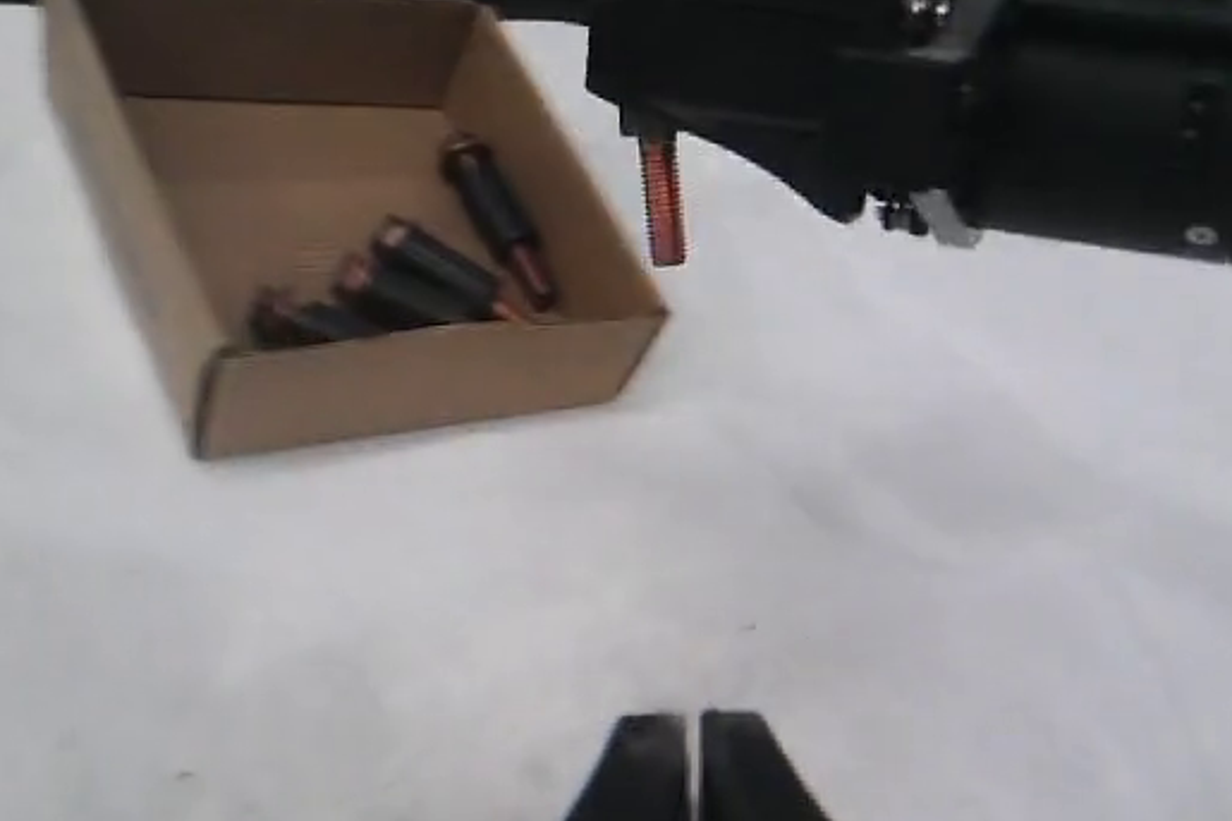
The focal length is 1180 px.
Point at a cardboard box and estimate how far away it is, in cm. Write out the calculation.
Pixel: (252, 123)
Edges: (96, 215), (572, 147)
Apparent span = √((572 − 96)² + (215 − 147)²) = 481 px
Physical span ≈ 16.2 cm
Depth = focal length × physical span ÷ apparent span = 1180 × 16.2 ÷ 481 = 39.7 cm
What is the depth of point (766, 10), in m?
0.24
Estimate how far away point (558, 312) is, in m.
0.44
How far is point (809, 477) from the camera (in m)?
0.46
